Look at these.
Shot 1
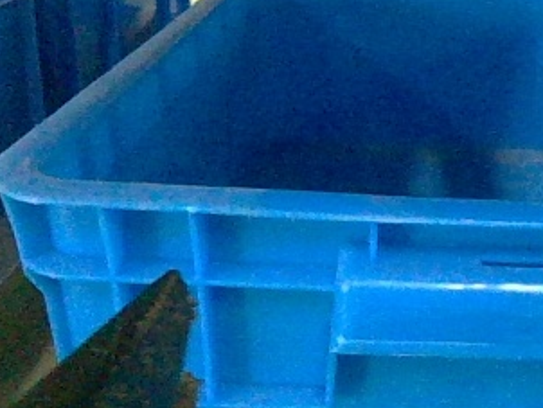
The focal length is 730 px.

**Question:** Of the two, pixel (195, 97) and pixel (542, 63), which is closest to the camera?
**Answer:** For pixel (195, 97) versus pixel (542, 63), closer to the camera is pixel (195, 97).

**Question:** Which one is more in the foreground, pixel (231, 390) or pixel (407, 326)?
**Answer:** Looking at pixel (231, 390) and pixel (407, 326), the camera sits closer to pixel (407, 326).

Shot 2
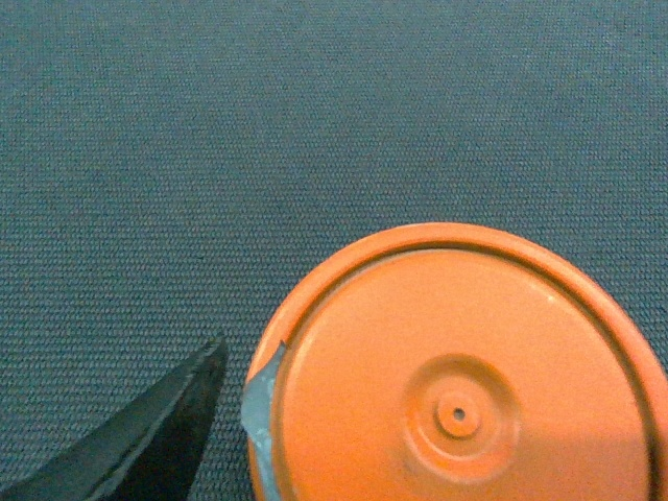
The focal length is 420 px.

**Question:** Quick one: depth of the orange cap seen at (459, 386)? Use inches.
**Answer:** Seen from the camera, the orange cap seen at (459, 386) lies at a depth of 2.7 inches.

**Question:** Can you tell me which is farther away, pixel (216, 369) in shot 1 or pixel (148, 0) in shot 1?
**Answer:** Between pixel (216, 369) in shot 1 and pixel (148, 0) in shot 1, the one lying at greater depth is pixel (148, 0) in shot 1.

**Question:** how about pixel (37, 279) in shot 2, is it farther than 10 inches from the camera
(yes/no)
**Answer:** No

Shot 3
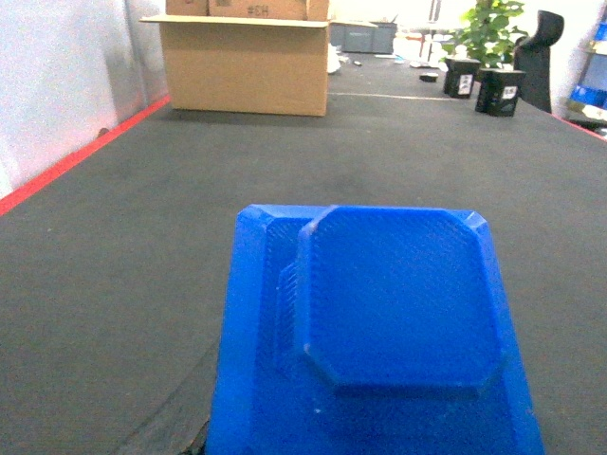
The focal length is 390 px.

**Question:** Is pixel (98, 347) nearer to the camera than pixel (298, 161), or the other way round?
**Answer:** Comparing pixel (298, 161) with pixel (98, 347), the nearer to the camera is pixel (98, 347).

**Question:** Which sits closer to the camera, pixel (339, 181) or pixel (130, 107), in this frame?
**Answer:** Of pixel (339, 181) and pixel (130, 107), nearest the camera position is pixel (339, 181).

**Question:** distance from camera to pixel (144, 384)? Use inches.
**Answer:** From the lens, pixel (144, 384) is about 13.2 inches away.

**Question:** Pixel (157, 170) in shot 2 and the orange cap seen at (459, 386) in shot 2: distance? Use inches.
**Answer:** From pixel (157, 170) in shot 2 to the orange cap seen at (459, 386) in shot 2 it is 5.3 inches.

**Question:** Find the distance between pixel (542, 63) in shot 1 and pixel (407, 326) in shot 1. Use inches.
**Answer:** The direct distance between pixel (542, 63) in shot 1 and pixel (407, 326) in shot 1 works out to 17.7 inches.

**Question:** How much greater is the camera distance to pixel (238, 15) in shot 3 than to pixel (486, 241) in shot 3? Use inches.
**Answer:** From the camera, pixel (238, 15) in shot 3 is more distant than pixel (486, 241) in shot 3 by 37.8 inches.

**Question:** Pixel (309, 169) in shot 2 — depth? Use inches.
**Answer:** Pixel (309, 169) in shot 2 has a depth from the camera of 6.0 inches.

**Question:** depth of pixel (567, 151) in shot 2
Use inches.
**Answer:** The range from the camera to pixel (567, 151) in shot 2 is 6.3 inches.

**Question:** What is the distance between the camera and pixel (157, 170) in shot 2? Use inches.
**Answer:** The z-distance from the camera to pixel (157, 170) in shot 2 is 6.1 inches.

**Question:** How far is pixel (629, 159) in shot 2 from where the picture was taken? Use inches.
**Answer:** Relative to the camera, pixel (629, 159) in shot 2 sits at a depth of 6.2 inches.

